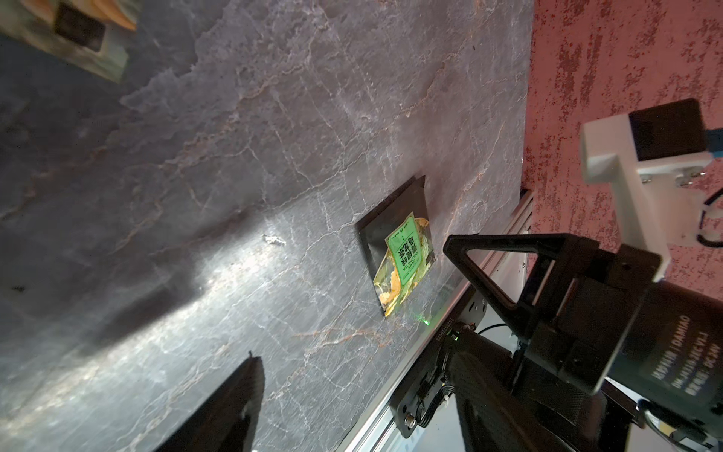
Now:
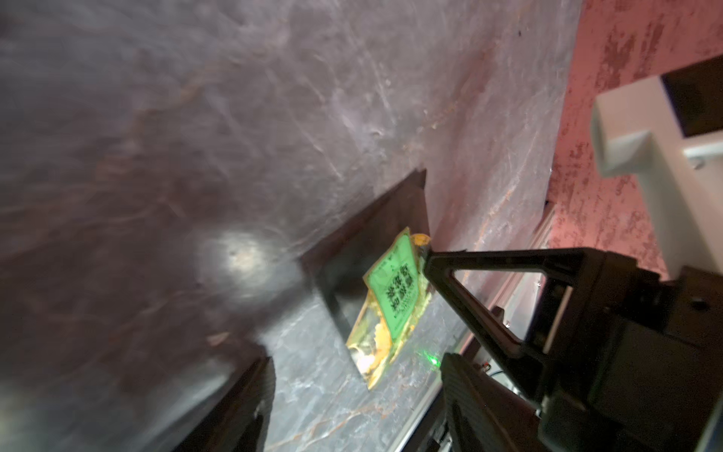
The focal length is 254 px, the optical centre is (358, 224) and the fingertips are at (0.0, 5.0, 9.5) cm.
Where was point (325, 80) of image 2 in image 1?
[332, 83]
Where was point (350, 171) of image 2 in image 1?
[349, 141]
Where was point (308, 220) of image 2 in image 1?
[323, 171]
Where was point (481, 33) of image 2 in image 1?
[440, 49]
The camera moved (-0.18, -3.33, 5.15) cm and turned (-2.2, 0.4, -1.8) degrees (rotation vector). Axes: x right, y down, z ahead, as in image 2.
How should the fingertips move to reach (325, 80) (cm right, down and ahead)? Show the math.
Match in image 1: (332, 83)
Lens distortion: small, but non-square pixels can throw off triangulation
Estimated depth ~ 8.4 cm
Right of the camera ~ -1.1 cm
Down from the camera ~ -4.4 cm
Offset = (right, down, depth) - fingertips = (-1.1, -4.4, 8.4) - (0.0, 5.0, 9.5) = (-1.1, -9.4, -1.1) cm
Between the fingers? no
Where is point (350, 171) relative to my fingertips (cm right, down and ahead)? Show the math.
Match in image 1: (349, 141)
Lens distortion: small, but non-square pixels can throw off triangulation
Estimated depth ~ 10.1 cm
Right of the camera = (x - centre x) * depth / focal length = (350 - 358) * 10.1 / 254 = -0.3 cm
Down from the camera = (y - centre y) * depth / focal length = (171 - 224) * 10.1 / 254 = -2.1 cm
Offset = (right, down, depth) - fingertips = (-0.3, -2.1, 10.1) - (0.0, 5.0, 9.5) = (-0.3, -7.1, 0.6) cm
Between the fingers? no
